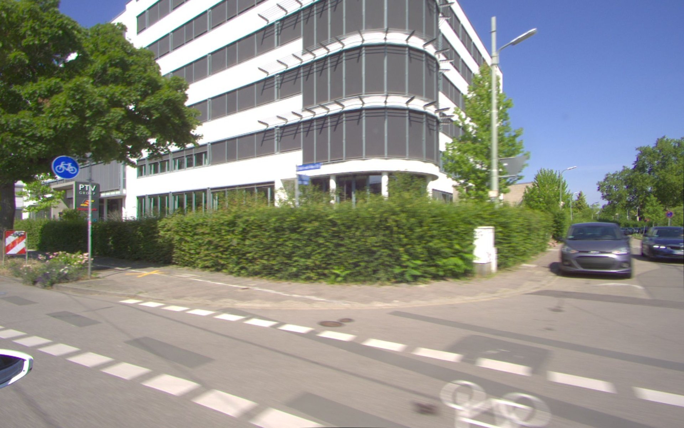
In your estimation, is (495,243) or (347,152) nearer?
(495,243)

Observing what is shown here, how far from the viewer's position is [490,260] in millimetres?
11204

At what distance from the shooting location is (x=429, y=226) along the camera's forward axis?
9.43m

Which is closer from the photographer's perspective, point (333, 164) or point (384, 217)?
point (384, 217)

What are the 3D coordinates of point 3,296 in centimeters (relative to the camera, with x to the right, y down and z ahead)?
(-756, 162, 781)

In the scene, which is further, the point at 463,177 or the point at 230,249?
the point at 463,177

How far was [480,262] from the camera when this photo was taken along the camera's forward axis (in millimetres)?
11286

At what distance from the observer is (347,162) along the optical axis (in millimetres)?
18048

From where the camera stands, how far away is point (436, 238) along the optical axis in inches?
378

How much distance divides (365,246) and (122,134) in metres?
9.05

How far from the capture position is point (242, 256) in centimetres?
1014

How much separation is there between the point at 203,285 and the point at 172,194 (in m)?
21.9

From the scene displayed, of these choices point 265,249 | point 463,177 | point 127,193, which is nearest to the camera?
point 265,249

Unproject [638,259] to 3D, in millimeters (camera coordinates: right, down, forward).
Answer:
(13067, 1651, 15458)

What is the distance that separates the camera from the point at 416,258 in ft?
30.3

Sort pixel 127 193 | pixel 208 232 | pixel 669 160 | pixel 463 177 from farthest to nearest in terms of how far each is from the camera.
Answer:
pixel 669 160, pixel 127 193, pixel 463 177, pixel 208 232

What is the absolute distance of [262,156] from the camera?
2184cm

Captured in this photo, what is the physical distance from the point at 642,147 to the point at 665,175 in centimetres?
1018

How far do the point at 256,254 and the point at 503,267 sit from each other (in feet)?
25.9

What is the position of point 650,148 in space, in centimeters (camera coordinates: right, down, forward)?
(6277, -1409, 7133)

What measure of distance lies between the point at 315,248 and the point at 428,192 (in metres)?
20.1

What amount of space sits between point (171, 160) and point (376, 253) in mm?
24999

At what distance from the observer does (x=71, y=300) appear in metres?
7.26
